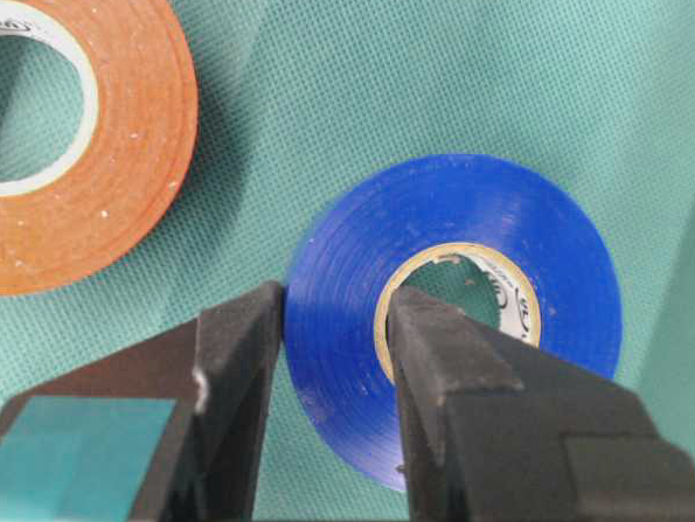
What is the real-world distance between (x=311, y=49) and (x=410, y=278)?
0.06m

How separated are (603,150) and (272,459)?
112mm

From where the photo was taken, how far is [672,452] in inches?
3.12

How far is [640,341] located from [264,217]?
103mm

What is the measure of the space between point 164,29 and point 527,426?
10.6 centimetres

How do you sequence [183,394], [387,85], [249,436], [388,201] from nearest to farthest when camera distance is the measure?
[183,394] < [249,436] < [388,201] < [387,85]

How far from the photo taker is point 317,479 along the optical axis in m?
0.18

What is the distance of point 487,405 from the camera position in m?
0.09

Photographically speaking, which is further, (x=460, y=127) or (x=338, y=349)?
(x=460, y=127)

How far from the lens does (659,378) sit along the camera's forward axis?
0.20 meters

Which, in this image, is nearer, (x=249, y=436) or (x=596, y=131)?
(x=249, y=436)

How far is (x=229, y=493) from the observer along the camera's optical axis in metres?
0.12

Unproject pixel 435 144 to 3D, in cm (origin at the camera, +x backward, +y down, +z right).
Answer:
(-18.2, -2.8, 2.1)

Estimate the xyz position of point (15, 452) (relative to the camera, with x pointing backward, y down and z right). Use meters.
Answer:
(-0.079, 0.020, -0.035)

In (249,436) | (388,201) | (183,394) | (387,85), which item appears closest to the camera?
(183,394)

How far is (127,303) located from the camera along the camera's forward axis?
167 mm

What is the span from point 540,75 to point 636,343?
7.3 centimetres

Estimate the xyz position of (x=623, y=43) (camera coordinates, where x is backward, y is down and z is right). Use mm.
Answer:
(-191, -54, 69)

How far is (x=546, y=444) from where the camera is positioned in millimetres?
80

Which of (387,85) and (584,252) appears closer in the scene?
(584,252)

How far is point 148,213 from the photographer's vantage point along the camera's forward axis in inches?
5.88

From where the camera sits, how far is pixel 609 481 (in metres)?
0.08
